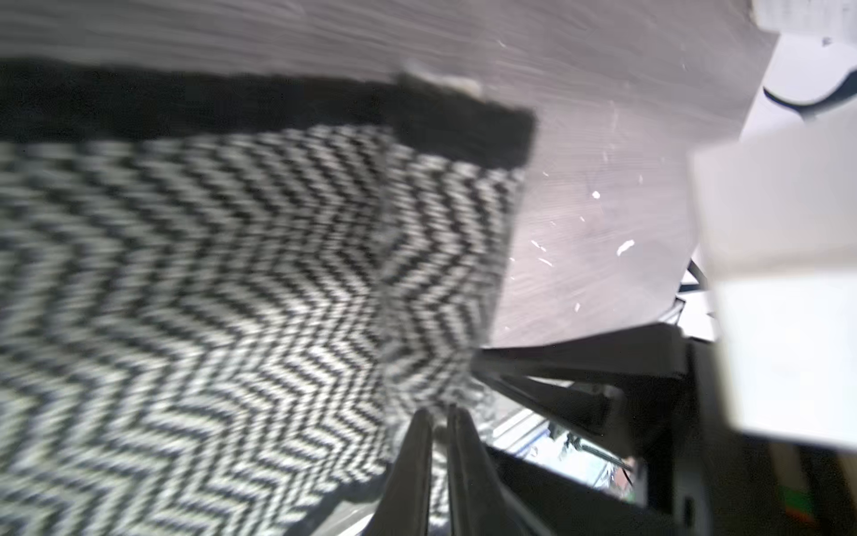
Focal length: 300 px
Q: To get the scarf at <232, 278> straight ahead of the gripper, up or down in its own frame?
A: up
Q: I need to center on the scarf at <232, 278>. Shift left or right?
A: left
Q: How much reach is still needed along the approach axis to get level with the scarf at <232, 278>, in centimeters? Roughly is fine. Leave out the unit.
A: 3
